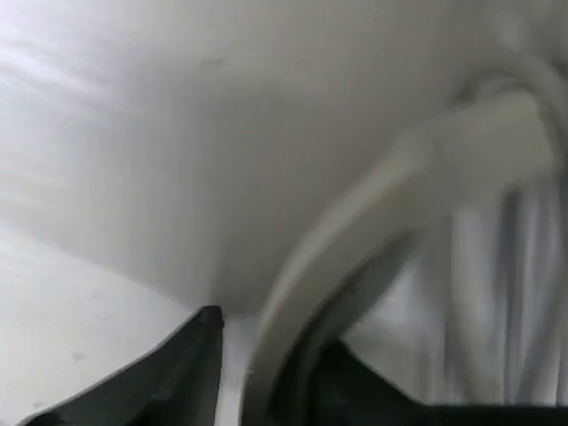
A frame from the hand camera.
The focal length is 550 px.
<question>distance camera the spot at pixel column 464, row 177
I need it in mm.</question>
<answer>120 mm</answer>
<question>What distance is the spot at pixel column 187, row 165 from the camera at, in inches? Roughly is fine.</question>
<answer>5 in</answer>
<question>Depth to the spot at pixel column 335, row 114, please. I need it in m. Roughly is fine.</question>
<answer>0.12 m</answer>
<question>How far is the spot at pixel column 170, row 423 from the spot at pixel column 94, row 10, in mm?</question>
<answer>75 mm</answer>
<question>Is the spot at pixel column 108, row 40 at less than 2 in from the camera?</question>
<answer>nope</answer>
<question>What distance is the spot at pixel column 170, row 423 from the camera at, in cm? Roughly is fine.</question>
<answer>8 cm</answer>
